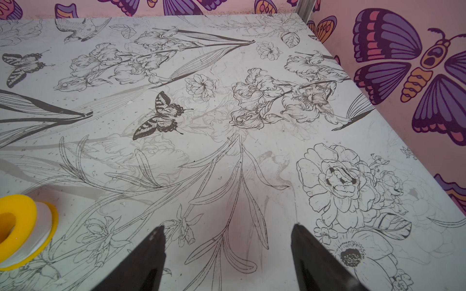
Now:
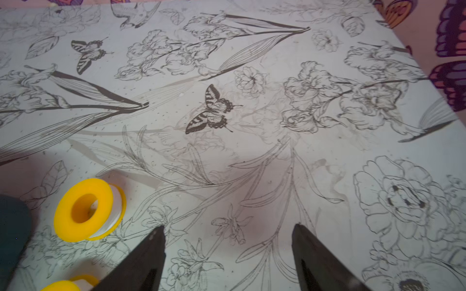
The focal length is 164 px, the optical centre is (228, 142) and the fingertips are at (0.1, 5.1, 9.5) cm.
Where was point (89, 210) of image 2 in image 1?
[8, 233]
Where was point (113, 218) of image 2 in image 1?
[38, 240]
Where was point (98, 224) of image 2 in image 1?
[12, 249]
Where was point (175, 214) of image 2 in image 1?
[117, 224]
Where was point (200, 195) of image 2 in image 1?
[147, 200]
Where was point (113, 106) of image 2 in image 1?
[50, 118]
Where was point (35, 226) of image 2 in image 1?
out of view
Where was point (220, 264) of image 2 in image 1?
[167, 270]
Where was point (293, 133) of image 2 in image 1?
[242, 130]
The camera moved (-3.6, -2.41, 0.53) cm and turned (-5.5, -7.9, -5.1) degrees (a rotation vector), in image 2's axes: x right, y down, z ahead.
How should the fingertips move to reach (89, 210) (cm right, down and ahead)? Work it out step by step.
Match in image 1: (8, 233)
Lens distortion: small
Without the rotation = (8, 233) rotated by (5.5, 7.9, 5.1) degrees = (63, 187)
Parallax in x = 63 - 89 = -26 px
Pixels from centre = 63 - 228 = -165 px
Depth = (focal length * move right - pixels from centre * move ahead) / parallax = (164 * (-3.6) - (-165) * 0.53) / (-26) = (-590.4 - (-87.45)) / (-26) = -502.95 / (-26) = 19.3 cm
Right of the camera ~ -16.5 cm
Down from the camera ~ 7.4 cm
Offset = (right, down, depth) - fingertips = (-16.5, 7.4, 19.3) - (0.1, 5.1, 9.5) = (-16.6, 2.3, 9.8) cm
Would closing now pinch that exact spot? no
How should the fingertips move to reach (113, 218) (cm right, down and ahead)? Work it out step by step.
Match in image 1: (38, 240)
Lens distortion: small
Without the rotation = (38, 240) rotated by (5.5, 7.9, 5.1) degrees = (84, 196)
Parallax in x = 84 - 113 = -29 px
Pixels from centre = 84 - 228 = -144 px
Depth = (focal length * move right - pixels from centre * move ahead) / parallax = (164 * (-3.6) - (-144) * 0.53) / (-29) = (-590.4 - (-76.32)) / (-29) = -514.08 / (-29) = 17.7 cm
Right of the camera ~ -12.5 cm
Down from the camera ~ 7.7 cm
Offset = (right, down, depth) - fingertips = (-12.5, 7.7, 17.7) - (0.1, 5.1, 9.5) = (-12.6, 2.6, 8.2) cm
Would closing now pinch that exact spot? no
